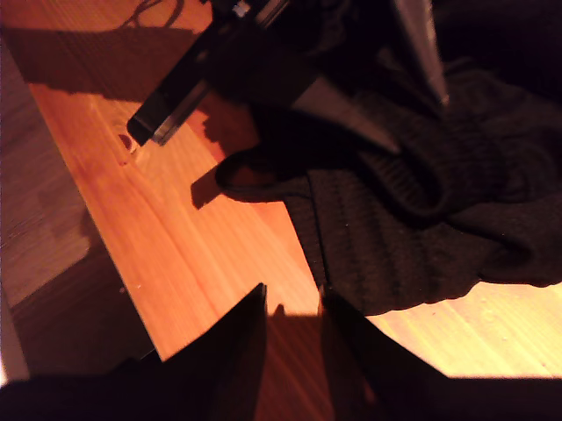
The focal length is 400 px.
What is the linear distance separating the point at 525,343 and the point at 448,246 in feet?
0.19

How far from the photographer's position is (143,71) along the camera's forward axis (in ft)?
1.09

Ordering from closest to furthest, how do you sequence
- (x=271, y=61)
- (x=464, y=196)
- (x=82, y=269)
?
(x=271, y=61)
(x=464, y=196)
(x=82, y=269)

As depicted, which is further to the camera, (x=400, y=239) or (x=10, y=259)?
(x=10, y=259)

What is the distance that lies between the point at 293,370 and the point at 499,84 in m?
0.20

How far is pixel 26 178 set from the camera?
136.7 centimetres

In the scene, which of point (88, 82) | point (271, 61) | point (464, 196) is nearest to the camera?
point (271, 61)

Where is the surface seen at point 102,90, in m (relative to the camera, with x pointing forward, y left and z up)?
(0.330, 0.151, 0.099)

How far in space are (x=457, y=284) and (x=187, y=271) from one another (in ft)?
0.49

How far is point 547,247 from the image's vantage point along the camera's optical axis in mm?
181

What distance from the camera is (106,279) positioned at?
1120mm

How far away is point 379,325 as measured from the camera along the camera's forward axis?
0.672ft

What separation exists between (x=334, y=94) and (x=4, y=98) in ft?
6.11

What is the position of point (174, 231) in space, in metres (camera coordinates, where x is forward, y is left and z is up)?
(0.254, 0.071, -0.014)

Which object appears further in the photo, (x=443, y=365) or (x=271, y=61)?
(x=443, y=365)

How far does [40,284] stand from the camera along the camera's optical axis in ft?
3.81

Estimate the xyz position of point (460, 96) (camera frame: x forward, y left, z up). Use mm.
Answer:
(234, -102, 66)

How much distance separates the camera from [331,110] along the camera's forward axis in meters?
0.17

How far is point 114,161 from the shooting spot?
29.1 centimetres

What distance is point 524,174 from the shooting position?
0.20m

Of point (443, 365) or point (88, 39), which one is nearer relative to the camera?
point (443, 365)

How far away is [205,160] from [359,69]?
0.12m

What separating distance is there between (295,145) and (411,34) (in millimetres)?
105
